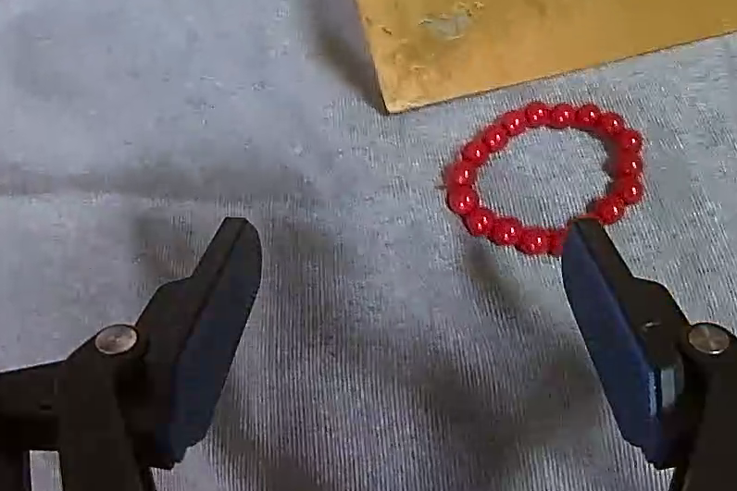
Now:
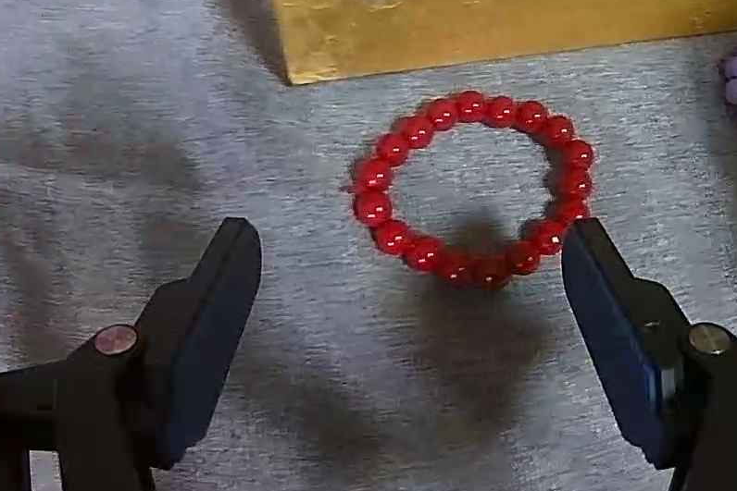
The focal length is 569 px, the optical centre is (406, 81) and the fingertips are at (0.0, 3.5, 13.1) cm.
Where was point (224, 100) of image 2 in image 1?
[332, 129]
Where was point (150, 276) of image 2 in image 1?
[279, 273]
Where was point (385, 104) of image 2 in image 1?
[467, 120]
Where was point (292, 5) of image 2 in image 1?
[381, 42]
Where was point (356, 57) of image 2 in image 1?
[439, 83]
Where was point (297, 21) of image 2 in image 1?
[388, 57]
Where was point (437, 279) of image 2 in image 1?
[519, 251]
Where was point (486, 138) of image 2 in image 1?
[552, 137]
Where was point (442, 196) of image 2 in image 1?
[518, 186]
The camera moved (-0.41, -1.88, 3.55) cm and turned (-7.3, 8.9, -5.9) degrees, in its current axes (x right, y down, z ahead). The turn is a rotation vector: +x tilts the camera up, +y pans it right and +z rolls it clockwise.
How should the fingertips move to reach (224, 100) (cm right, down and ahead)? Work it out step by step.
In image 1: (332, 129)
Lens distortion: small
Corrected for the turn = (332, 129) rotated by (7.3, -8.9, 5.9) degrees = (239, 44)
Disparity in y = 44 - 100 = -56 px
Pixels from centre = 44 - 81 = -37 px
Depth = (focal length * move down - pixels from centre * move ahead) / disparity = (569 * (-1.88) - (-37) * 3.55) / (-56) = (-1069.72 - (-131.35)) / (-56) = -938.37 / (-56) = 16.8 cm
Right of the camera ~ -5.6 cm
Down from the camera ~ 0.6 cm
From the fingertips = (right, down, depth) - fingertips = (-5.6, 0.6, 16.8) - (0.0, 3.5, 13.1) = (-5.6, -2.9, 3.7) cm
Between the fingers? no
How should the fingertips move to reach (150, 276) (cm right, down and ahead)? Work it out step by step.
In image 1: (279, 273)
Lens distortion: too large to triangulate
Estimated depth ~ 13.6 cm
Right of the camera ~ -6.9 cm
Down from the camera ~ 5.3 cm
From the fingertips = (right, down, depth) - fingertips = (-6.9, 5.3, 13.6) - (0.0, 3.5, 13.1) = (-6.9, 1.8, 0.5) cm
Between the fingers? no
